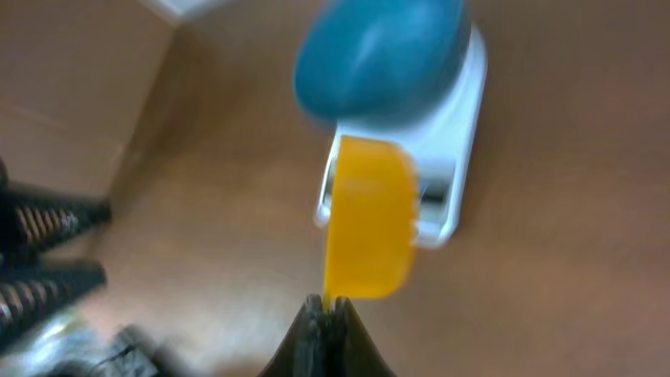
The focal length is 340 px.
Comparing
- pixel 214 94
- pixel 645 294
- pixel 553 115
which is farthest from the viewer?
pixel 214 94

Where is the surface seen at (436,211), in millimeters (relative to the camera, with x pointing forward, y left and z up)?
(303, -93, -21)

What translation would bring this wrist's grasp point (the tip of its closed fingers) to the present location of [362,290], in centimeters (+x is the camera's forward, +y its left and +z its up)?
(1.0, -1.0, 0.3)

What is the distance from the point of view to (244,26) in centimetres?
66.9

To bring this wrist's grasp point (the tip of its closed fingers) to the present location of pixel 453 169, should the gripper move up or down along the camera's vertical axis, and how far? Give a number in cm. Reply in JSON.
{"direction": "up", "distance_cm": 5.2}

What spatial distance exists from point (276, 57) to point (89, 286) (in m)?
0.468

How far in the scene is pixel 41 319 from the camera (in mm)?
174

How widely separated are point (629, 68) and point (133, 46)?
1.016 metres

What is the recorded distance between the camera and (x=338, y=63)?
0.380 meters

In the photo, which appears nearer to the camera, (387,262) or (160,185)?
(387,262)

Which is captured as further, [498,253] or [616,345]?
[498,253]

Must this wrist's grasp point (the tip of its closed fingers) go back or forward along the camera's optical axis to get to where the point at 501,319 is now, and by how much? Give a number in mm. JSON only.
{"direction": "forward", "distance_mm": 168}

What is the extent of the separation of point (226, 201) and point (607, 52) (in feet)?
1.560

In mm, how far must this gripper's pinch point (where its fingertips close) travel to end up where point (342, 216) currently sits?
28

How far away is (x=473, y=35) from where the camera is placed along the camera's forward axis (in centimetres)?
34.8

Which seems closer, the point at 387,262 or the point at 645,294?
the point at 387,262

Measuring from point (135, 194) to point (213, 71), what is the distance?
30.5 centimetres

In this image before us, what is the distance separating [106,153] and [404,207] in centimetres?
98.1

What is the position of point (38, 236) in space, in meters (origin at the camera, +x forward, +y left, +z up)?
(0.251, 0.220, -0.036)

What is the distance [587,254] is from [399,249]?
0.711 feet

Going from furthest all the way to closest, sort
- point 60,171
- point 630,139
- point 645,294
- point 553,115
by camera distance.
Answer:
point 60,171 > point 553,115 > point 630,139 > point 645,294

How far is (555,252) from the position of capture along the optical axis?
0.256m

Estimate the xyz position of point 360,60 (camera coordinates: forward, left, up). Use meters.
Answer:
(0.378, -0.032, 0.142)

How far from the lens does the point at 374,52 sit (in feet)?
1.218

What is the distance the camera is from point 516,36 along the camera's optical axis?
329 millimetres

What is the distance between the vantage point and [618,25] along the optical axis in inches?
11.03

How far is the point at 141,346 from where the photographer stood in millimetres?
521
